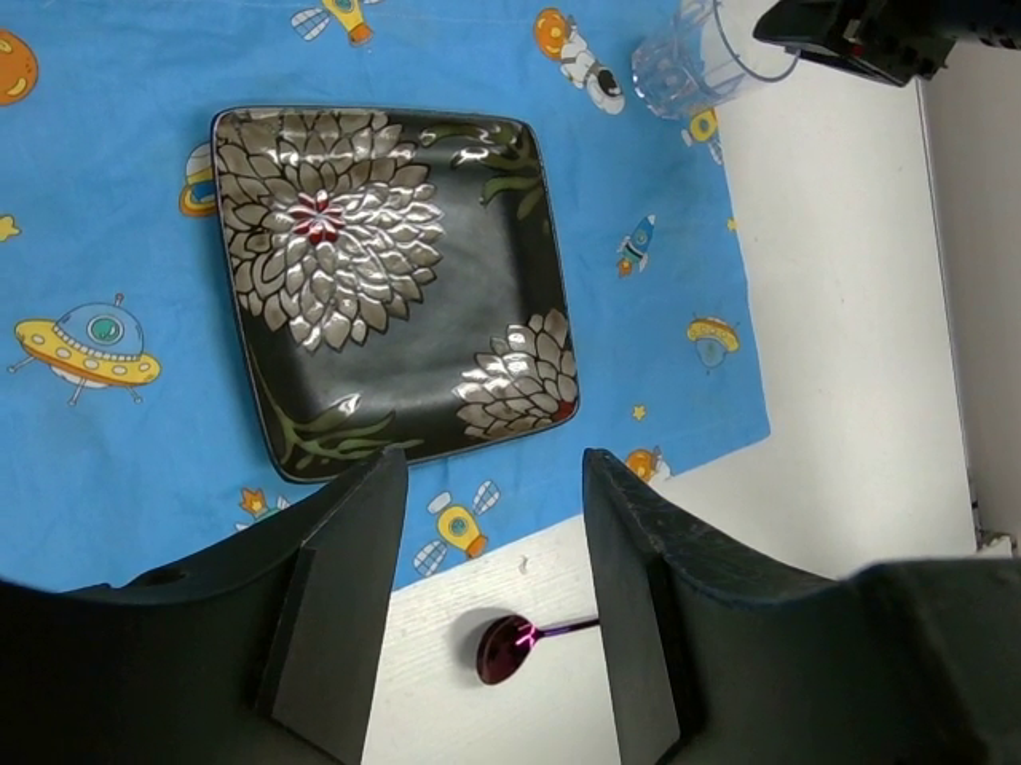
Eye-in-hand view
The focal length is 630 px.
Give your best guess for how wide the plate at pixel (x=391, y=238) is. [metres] about 0.191 m
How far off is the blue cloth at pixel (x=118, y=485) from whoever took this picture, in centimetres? about 29.4 cm
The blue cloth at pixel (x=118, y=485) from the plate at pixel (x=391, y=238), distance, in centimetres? about 18.6 cm
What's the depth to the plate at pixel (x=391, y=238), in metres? about 0.353 m
